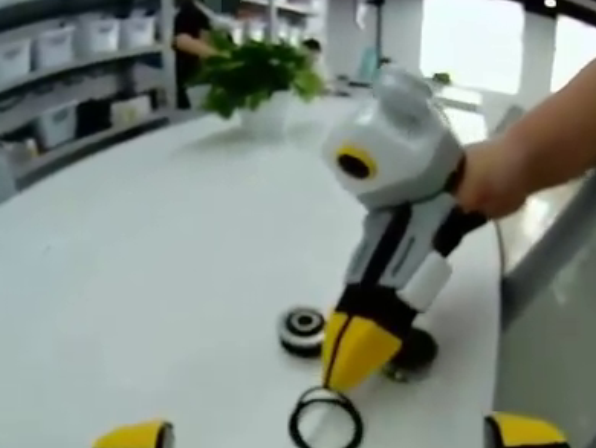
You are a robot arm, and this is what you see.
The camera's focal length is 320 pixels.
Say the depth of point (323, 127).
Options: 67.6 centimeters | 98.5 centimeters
98.5 centimeters

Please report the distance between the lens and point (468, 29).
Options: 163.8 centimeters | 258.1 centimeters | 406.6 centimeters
406.6 centimeters

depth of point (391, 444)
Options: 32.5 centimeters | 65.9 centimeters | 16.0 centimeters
16.0 centimeters

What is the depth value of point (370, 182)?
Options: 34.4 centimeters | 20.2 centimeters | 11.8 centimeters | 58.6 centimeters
20.2 centimeters

